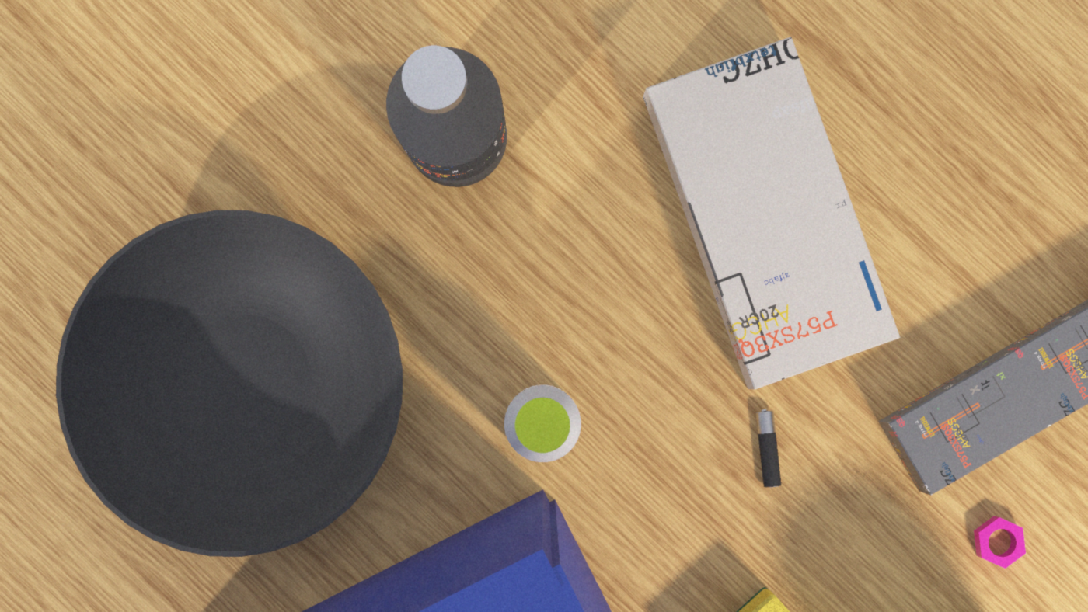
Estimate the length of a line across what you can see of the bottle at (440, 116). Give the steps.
Actual size ~ 5.8 cm
Edges: (390, 125), (503, 106)
Size in the image = sqrt((503 - 390)**2 + (125 - 106)**2) = 115 px
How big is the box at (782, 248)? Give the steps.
Actual size ~ 18.2 cm
Edges: (716, 63), (824, 364)
Size in the image = sqrt((824 - 716)**2 + (364 - 63)**2) = 320 px
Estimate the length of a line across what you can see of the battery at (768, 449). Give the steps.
Actual size ~ 4.5 cm
Edges: (764, 409), (772, 486)
Size in the image = sqrt((772 - 764)**2 + (486 - 409)**2) = 77 px
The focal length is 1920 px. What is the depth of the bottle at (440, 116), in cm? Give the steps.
Depth = focal length * actual size / size in the image = 1920 * 5.8 / 115 = 96.8 cm
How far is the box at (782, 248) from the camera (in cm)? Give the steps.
Depth = focal length * actual size / size in the image = 1920 * 18.2 / 320 = 109.2 cm
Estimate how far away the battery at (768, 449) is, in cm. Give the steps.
Depth = focal length * actual size / size in the image = 1920 * 4.5 / 77 = 112.2 cm
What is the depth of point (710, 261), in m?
1.090
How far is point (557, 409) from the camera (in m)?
1.039
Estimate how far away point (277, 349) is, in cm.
112.3
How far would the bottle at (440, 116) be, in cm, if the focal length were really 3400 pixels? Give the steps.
Depth = focal length * actual size / size in the image = 3400 * 5.8 / 115 = 171.5 cm
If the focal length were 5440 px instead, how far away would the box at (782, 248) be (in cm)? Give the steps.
Depth = focal length * actual size / size in the image = 5440 * 18.2 / 320 = 309.4 cm
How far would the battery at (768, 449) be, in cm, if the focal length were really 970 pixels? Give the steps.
Depth = focal length * actual size / size in the image = 970 * 4.5 / 77 = 56.7 cm
